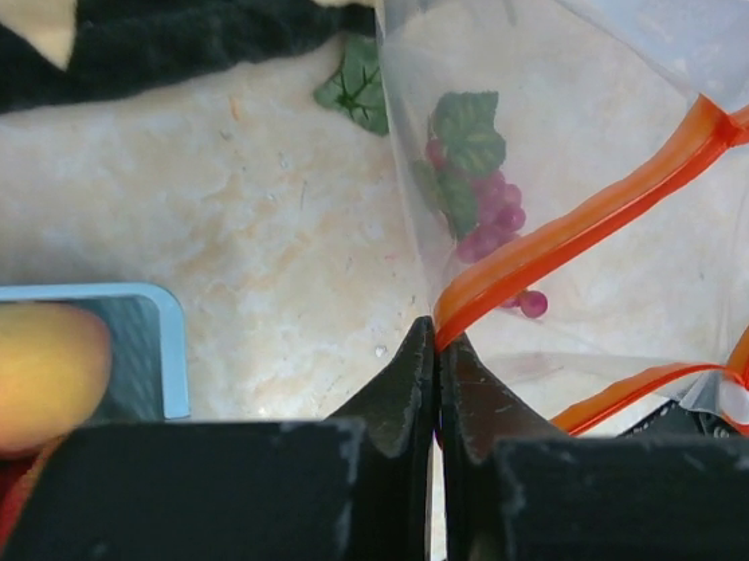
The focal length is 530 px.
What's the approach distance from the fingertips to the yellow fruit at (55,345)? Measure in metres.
0.05m

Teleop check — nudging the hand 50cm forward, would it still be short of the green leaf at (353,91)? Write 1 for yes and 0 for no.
0

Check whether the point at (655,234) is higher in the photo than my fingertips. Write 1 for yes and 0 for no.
1

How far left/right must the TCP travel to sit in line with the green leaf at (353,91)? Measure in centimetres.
Left by 6cm

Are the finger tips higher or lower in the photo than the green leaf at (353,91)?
Lower

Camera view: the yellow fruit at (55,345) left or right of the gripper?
Left

